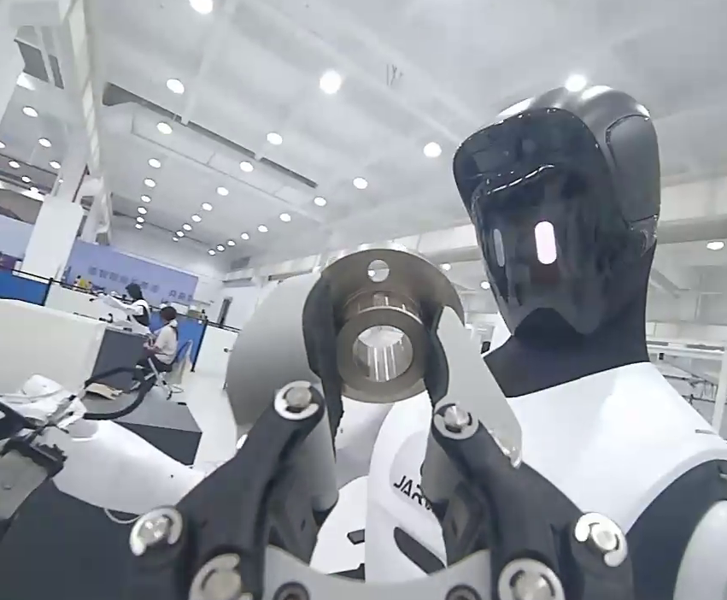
Judging by eye, point [280, 153] is 7.30 meters from the camera.
In the real scene, point [527, 49] and point [322, 111] are separated by 2.93 meters, point to point.
Point [712, 479] lies at roughly 0.25 meters from the camera.
Between point [527, 49] and point [322, 111], the more distant from the lens is point [322, 111].
The picture puts point [137, 66] at a depth of 6.26 meters.
The scene depth at point [707, 377] is 6.60 meters.
Judging by eye, point [131, 109] is 7.16 meters from the camera.
